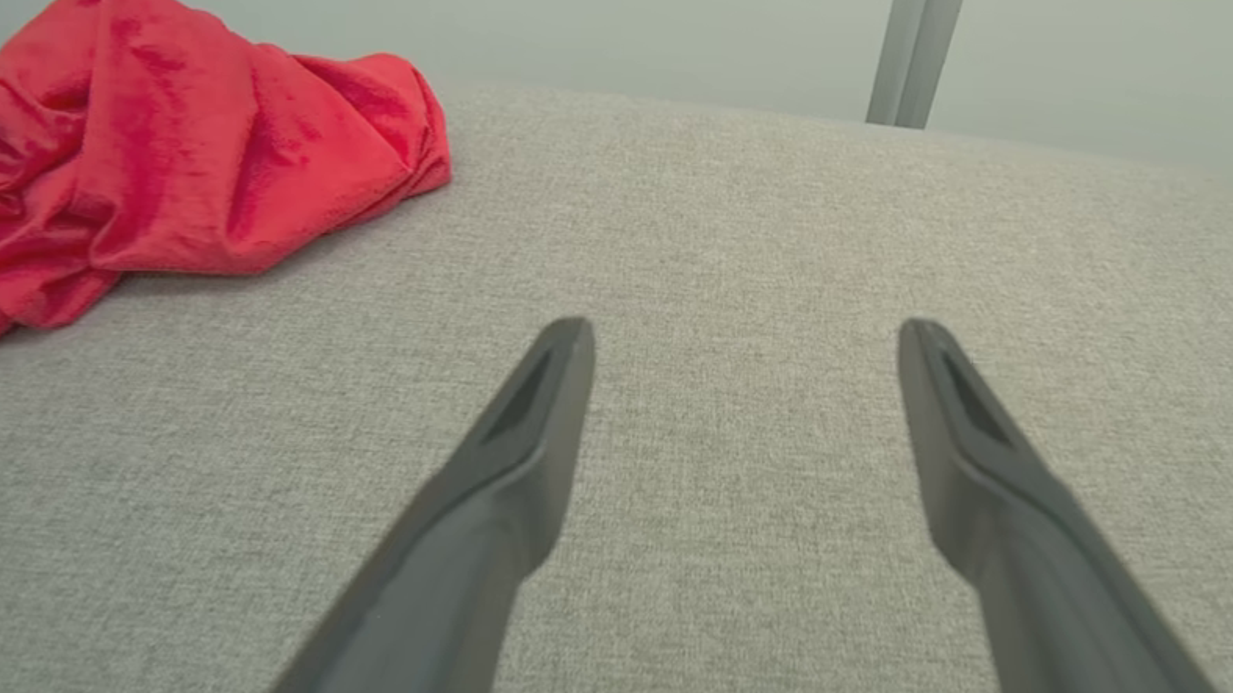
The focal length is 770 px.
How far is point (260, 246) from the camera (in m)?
0.245
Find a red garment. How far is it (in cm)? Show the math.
Position in the image: (182, 149)
Edges: (15, 35), (99, 298)
Apparent size = sqrt((99 - 15)^2 + (298 - 35)^2) = 276 px
True size: about 8.7 cm
Distance = focal length * true size / apparent size = 770 * 8.7 / 276 = 24.3 cm
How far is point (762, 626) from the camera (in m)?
0.181
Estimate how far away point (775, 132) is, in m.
0.406
